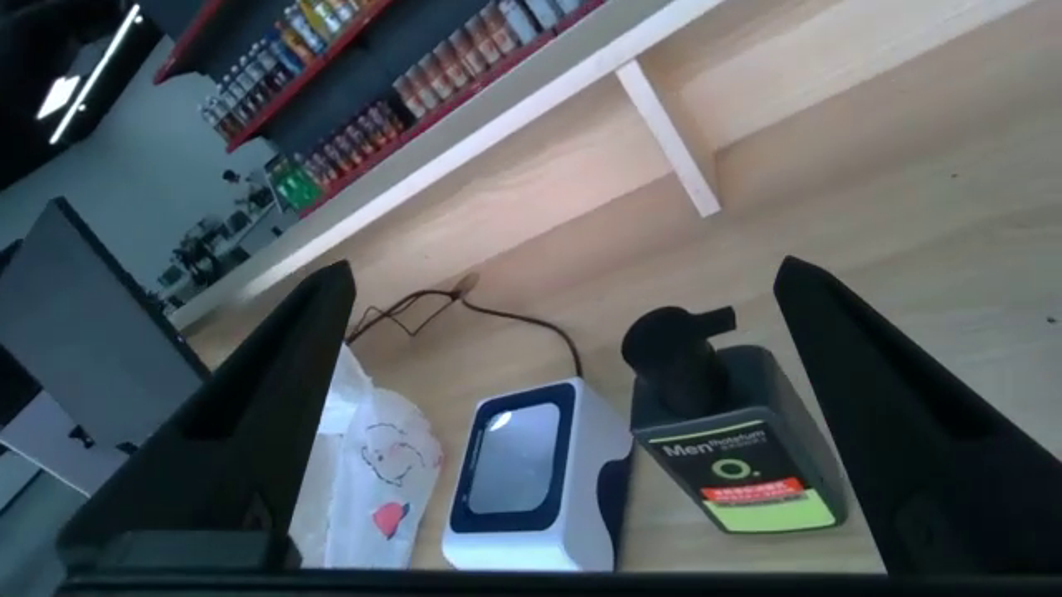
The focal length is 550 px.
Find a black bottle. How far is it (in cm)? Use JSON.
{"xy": [724, 425], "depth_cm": 20.9}
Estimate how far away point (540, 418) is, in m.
0.332
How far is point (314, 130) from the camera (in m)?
2.338
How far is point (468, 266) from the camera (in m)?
0.716
